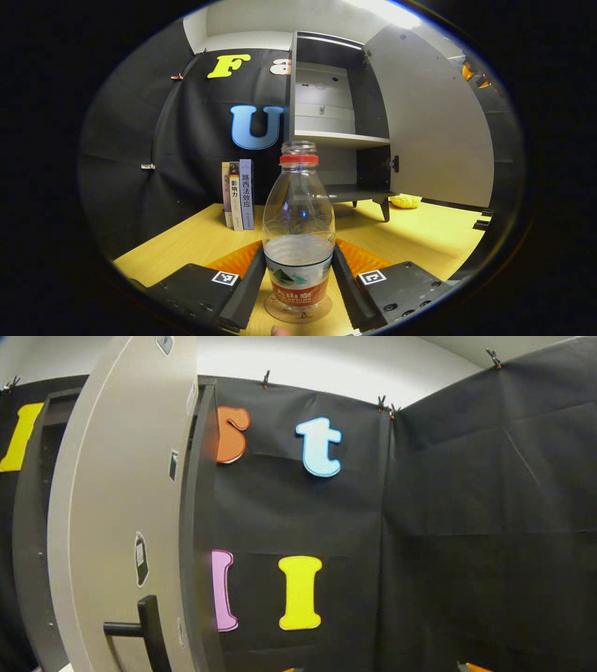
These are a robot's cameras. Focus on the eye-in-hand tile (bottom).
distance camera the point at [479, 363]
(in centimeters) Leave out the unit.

169.3

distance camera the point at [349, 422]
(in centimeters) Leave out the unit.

116.6

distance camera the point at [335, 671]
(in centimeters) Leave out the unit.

95.9

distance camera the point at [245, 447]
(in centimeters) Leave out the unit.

101.2

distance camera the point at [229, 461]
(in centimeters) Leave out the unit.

98.1

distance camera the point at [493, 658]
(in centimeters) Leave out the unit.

54.3

